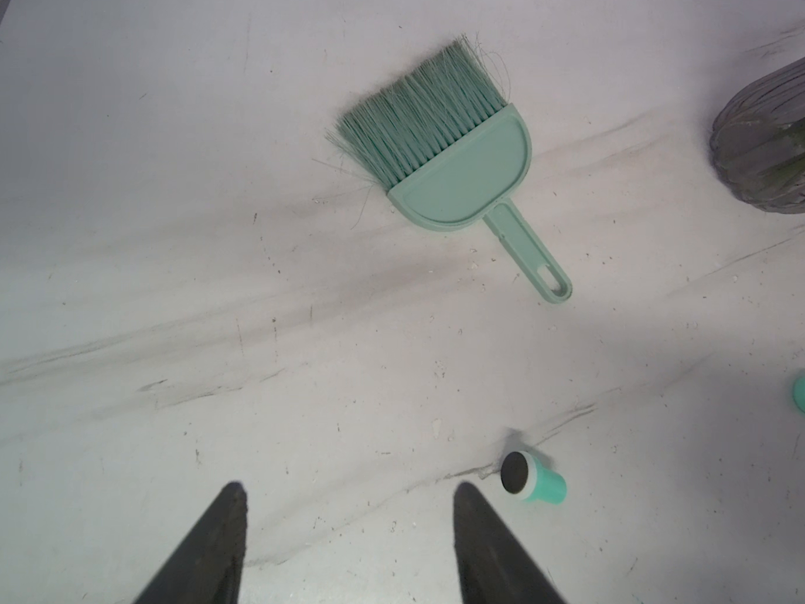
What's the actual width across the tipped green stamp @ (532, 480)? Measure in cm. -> 2.5 cm
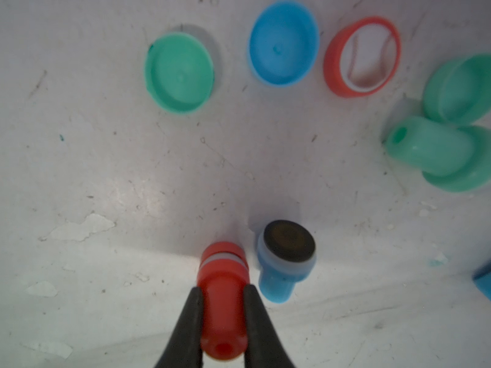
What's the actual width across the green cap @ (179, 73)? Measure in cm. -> 2.7 cm
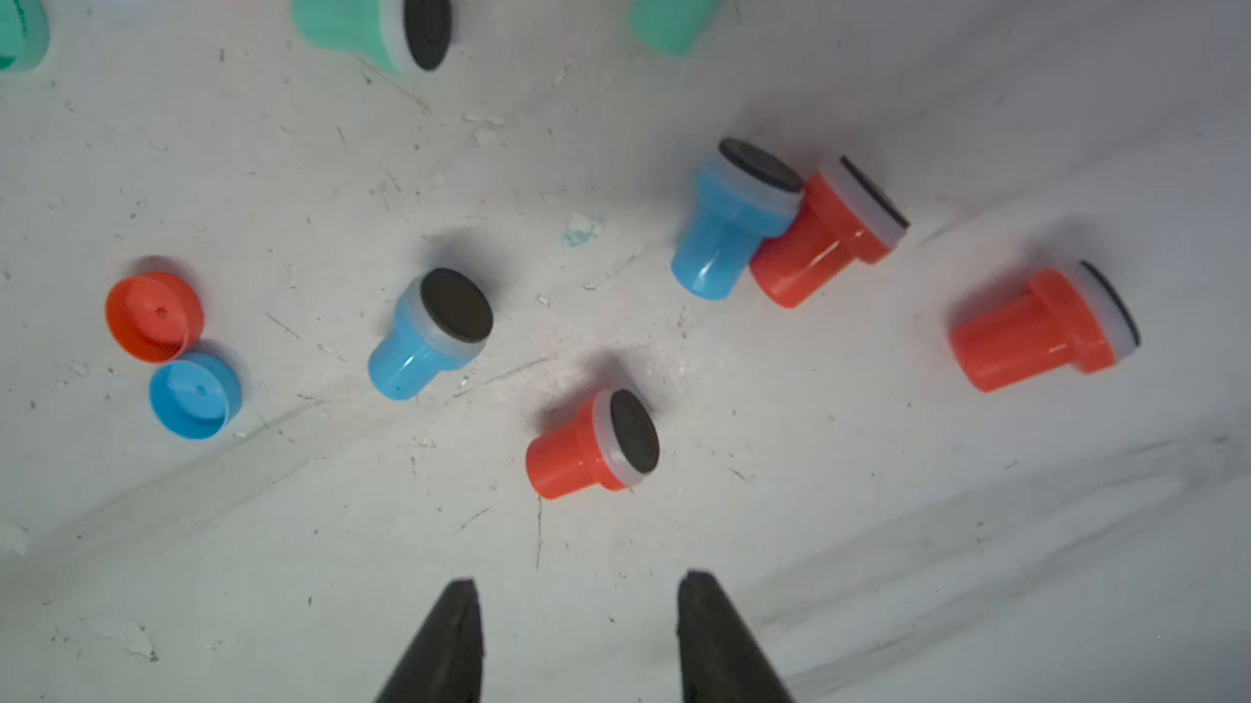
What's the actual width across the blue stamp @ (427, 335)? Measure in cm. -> 2.3 cm
